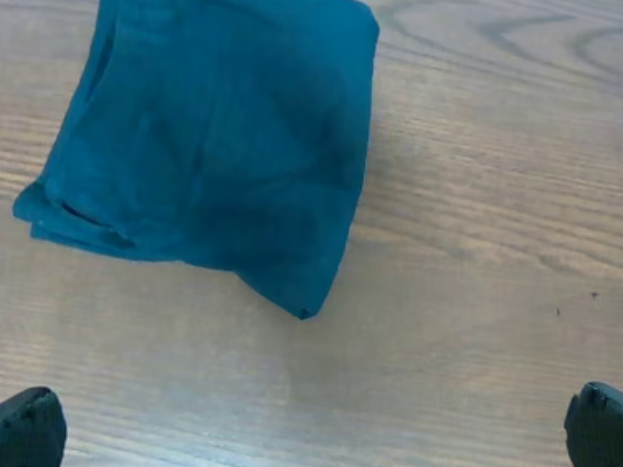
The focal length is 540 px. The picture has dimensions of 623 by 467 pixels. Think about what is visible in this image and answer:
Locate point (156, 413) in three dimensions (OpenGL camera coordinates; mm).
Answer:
(-114, -132, -396)

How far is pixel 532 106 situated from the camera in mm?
516

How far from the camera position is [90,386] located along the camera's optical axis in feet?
1.30

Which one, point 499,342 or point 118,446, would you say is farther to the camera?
point 499,342

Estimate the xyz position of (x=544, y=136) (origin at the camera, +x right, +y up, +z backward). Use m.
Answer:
(0.222, 0.093, -0.506)

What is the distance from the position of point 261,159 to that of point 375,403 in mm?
213

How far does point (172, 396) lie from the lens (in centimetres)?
40.1

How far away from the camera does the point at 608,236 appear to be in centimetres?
47.8

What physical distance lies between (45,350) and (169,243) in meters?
0.12

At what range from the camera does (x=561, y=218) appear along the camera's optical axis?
479mm

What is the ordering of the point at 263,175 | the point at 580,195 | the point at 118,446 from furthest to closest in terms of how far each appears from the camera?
the point at 580,195 → the point at 263,175 → the point at 118,446

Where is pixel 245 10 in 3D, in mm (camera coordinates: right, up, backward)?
(-56, 190, -454)

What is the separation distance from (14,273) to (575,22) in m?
0.59

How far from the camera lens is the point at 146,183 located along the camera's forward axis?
407mm

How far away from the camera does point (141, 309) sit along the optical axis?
419 millimetres

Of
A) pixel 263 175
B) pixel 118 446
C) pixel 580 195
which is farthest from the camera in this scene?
pixel 580 195

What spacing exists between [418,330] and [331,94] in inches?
8.22

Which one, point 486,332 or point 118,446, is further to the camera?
point 486,332

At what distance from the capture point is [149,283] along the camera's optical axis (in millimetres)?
426

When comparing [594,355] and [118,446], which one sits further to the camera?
[594,355]

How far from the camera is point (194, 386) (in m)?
0.41

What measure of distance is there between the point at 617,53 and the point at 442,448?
43.7cm

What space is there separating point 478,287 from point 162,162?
278mm
